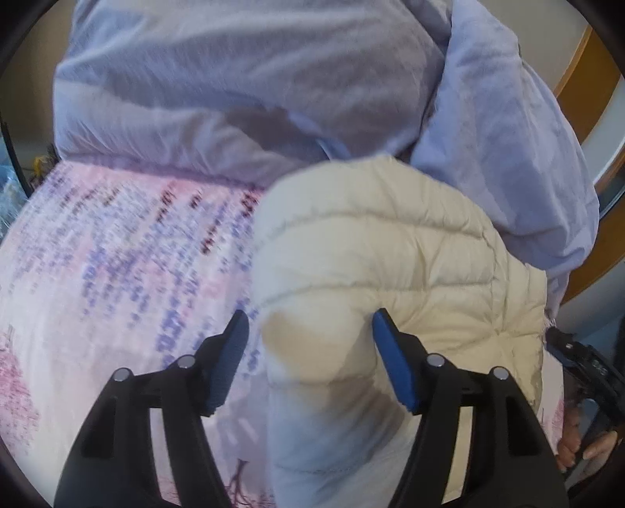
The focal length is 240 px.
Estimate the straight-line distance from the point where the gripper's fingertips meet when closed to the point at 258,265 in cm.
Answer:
5.4

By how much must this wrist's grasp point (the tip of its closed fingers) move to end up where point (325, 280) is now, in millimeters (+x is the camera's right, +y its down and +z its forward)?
(8, -21, 2)

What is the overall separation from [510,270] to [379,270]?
0.18 m

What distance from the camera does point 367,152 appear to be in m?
0.27

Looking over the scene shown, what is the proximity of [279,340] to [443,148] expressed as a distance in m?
0.26

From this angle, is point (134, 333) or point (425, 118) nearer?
point (134, 333)

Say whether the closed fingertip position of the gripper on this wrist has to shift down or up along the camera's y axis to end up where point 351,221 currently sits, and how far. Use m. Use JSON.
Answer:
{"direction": "up", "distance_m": 0.056}

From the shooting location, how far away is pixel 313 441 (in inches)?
3.52

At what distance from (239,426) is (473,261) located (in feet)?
0.76

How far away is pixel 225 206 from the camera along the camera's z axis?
262 mm

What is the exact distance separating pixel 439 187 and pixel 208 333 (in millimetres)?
238

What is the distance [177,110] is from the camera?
201 mm

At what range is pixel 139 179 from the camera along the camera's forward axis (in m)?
0.24

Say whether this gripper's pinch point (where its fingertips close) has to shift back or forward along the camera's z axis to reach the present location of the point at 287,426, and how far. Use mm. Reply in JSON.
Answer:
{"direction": "back", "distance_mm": 33}

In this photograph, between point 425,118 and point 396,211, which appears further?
point 425,118

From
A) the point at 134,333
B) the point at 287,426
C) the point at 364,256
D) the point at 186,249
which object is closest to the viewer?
the point at 287,426

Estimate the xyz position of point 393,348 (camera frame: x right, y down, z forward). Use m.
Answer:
(0.033, 0.038, 0.088)

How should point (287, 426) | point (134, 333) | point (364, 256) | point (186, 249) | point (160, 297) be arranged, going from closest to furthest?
point (287, 426) → point (364, 256) → point (134, 333) → point (160, 297) → point (186, 249)

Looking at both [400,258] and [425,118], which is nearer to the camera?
[400,258]

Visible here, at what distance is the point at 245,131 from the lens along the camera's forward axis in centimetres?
23.2

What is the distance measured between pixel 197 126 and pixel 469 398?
304 millimetres

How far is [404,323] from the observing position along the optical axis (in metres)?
0.14

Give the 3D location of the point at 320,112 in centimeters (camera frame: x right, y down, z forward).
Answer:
(1.0, -14.4, 21.3)

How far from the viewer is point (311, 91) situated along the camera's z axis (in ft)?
0.64

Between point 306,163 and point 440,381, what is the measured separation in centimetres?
26.2

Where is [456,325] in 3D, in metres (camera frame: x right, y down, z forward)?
(0.104, 0.050, 0.144)

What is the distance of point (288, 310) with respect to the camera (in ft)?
0.42
